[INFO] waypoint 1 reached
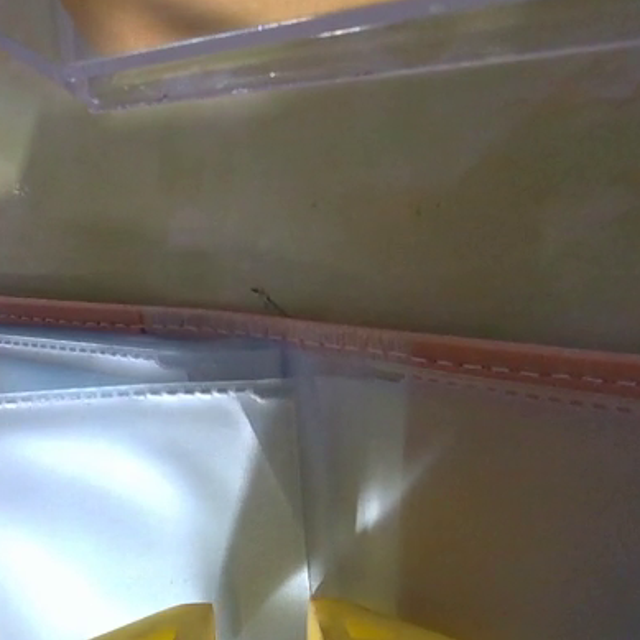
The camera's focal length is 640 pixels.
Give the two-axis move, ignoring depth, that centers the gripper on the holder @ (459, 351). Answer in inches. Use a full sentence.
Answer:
The horizontal and vertical correction to target the holder @ (459, 351) is 0.9 inches right and 1.7 inches up.
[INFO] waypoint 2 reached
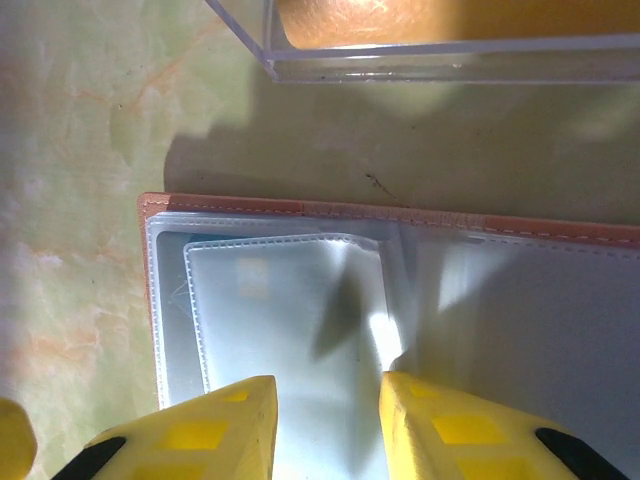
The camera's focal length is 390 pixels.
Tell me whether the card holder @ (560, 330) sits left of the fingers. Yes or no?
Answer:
No.
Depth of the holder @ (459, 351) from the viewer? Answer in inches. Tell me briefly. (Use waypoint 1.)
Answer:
The holder @ (459, 351) is at a depth of 3.0 inches.
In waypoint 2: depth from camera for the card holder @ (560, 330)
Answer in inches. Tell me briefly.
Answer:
The depth at the card holder @ (560, 330) is 3.1 inches.
